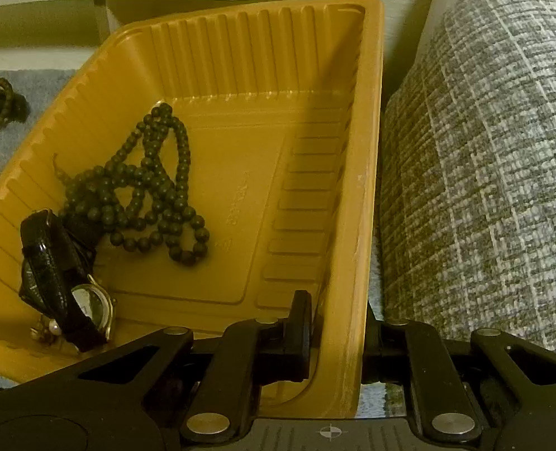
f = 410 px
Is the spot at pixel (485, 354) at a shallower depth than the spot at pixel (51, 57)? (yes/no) yes
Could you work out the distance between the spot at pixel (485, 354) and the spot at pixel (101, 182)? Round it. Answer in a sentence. As the crow flies, the spot at pixel (485, 354) to the spot at pixel (101, 182) is 0.24 metres.
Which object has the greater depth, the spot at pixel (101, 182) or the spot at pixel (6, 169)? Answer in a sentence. In terms of distance to the camera, between the spot at pixel (101, 182) and the spot at pixel (6, 169) the larger belongs to the spot at pixel (101, 182).
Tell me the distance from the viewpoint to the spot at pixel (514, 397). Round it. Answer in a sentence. The spot at pixel (514, 397) appears at a camera distance of 0.06 metres.
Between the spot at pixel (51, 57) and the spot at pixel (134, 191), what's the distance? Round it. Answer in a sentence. The direct distance between the spot at pixel (51, 57) and the spot at pixel (134, 191) works out to 0.26 metres.
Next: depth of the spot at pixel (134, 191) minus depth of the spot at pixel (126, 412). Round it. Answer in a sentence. The depth offset of the spot at pixel (134, 191) relative to the spot at pixel (126, 412) is 0.19 metres.
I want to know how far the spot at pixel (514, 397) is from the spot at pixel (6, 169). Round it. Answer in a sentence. Taking depth into account, the spot at pixel (514, 397) and the spot at pixel (6, 169) are 0.26 metres apart.
